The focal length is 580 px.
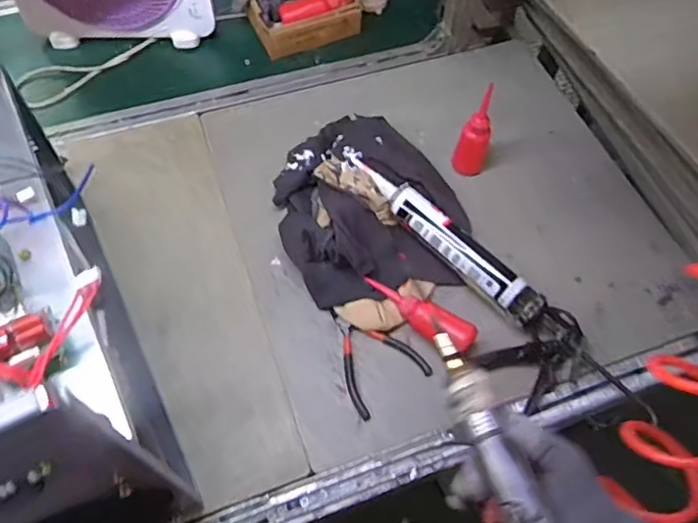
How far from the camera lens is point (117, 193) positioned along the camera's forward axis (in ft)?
2.83

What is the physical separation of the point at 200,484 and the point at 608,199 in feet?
2.35

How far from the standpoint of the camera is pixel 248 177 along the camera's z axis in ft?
2.86

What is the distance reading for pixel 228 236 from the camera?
2.760 ft

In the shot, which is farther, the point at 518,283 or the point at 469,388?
the point at 518,283

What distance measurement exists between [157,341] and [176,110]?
42.0cm

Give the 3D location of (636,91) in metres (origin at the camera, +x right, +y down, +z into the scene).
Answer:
(0.406, -0.240, 0.811)

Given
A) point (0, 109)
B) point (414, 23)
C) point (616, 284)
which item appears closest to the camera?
point (0, 109)

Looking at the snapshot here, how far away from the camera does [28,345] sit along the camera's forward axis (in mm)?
450

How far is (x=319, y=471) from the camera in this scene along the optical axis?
674mm

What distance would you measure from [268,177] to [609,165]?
0.55 meters

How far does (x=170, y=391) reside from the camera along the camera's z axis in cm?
71.6

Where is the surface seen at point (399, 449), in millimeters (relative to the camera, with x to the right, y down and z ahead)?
(60, 222, 686)

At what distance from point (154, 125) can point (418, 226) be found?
45.4 centimetres

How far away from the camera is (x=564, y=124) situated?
981 millimetres

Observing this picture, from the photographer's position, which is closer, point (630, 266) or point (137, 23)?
point (630, 266)

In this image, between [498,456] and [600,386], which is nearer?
[498,456]

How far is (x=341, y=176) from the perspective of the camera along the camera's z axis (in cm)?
81.4

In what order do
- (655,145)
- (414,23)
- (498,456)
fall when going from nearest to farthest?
(498,456) < (655,145) < (414,23)

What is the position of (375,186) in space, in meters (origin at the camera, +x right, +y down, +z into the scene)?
(0.039, -0.108, 0.837)

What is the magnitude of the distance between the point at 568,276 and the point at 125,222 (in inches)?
25.17

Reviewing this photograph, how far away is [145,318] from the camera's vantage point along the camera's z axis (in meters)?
0.77

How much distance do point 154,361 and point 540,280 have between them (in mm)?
542
